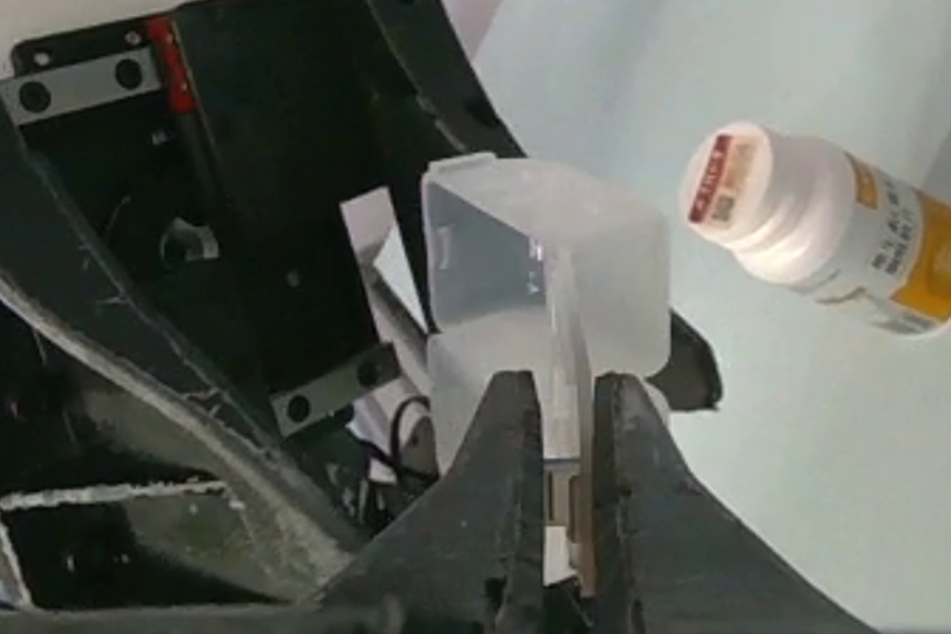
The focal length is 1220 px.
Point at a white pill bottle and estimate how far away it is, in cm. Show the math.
Location: (825, 222)
Edge pixels: (801, 293), (867, 161)
Size in the image = sqrt((867 - 801)^2 + (293 - 161)^2) = 148 px
Actual size ≈ 4.7 cm
Depth = focal length * actual size / size in the image = 1220 * 4.7 / 148 = 38.7 cm
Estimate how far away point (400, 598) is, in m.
0.079
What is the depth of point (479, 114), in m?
0.263
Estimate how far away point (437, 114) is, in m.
0.255
